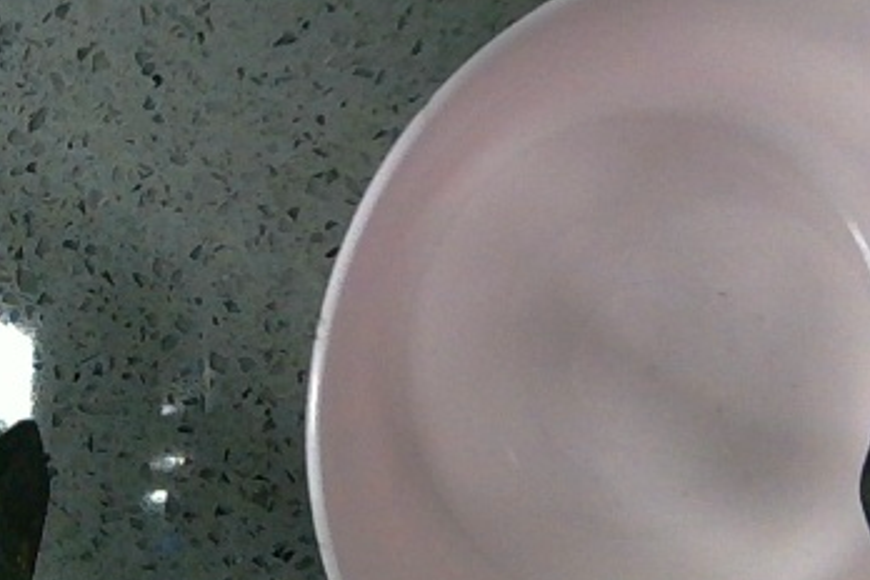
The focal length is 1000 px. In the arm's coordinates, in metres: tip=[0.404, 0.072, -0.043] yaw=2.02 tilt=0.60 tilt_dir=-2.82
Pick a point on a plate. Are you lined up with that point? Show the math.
Plate: at (766, 198)
Going straight down, the gripper lands at: (372, 394)
Gap right in the image ≈ 0.066 m
Gap up in the image ≈ 0.033 m
Image right, in the arm's axes = (cos(yaw), sin(yaw)) = (cos(2.02), sin(2.02)) = (-0.434, 0.901)
Image up, in the arm's axes = (-sin(yaw), cos(yaw)) = (-0.901, -0.434)
Move = gap right × image right + gap up × image up = 0.066 × (-0.434, 0.901) + 0.033 × (-0.901, -0.434) = (-0.058, 0.045) m
Goal = tip + move = (0.404, 0.072) + (-0.058, 0.045) = (0.346, 0.117) m
Distance to move = √((-0.058)² + 0.045²) = 0.073 m
Lined up (within 0.02 m)? 0.073 ≥ 0.02, so no
